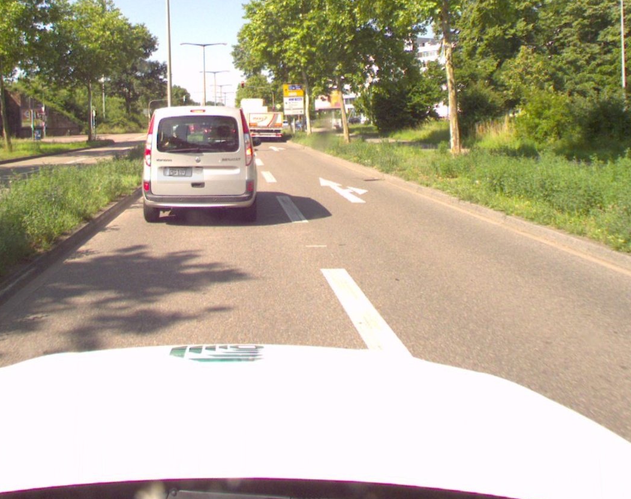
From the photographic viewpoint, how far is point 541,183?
387 inches

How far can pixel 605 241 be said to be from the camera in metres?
7.31

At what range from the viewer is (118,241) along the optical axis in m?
7.32

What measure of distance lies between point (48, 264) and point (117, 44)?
43.7 metres

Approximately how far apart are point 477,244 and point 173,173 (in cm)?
403

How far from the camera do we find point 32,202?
23.4 feet

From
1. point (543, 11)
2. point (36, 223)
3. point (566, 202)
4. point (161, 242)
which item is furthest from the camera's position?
point (543, 11)

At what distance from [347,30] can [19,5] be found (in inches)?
611

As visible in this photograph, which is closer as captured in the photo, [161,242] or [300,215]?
[161,242]

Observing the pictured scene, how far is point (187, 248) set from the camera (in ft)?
22.8

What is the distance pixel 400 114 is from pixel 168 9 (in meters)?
24.9

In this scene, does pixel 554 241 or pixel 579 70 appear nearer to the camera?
pixel 554 241

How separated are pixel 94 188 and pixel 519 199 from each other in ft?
23.8

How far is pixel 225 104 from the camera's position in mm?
8075

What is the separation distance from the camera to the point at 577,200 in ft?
30.1

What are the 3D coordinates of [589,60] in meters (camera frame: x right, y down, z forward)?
(35.25, -24.82, 81.20)

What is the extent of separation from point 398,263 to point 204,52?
198ft

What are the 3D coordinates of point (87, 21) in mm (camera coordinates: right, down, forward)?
(-18786, -18080, 43022)

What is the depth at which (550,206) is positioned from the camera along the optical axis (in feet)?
28.8

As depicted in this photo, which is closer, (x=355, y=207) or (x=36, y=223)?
(x=36, y=223)

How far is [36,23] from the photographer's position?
2832cm

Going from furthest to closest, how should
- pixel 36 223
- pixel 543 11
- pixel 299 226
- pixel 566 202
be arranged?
pixel 543 11 → pixel 566 202 → pixel 299 226 → pixel 36 223

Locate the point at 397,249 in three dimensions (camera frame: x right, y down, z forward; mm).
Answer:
(877, -31, 7220)
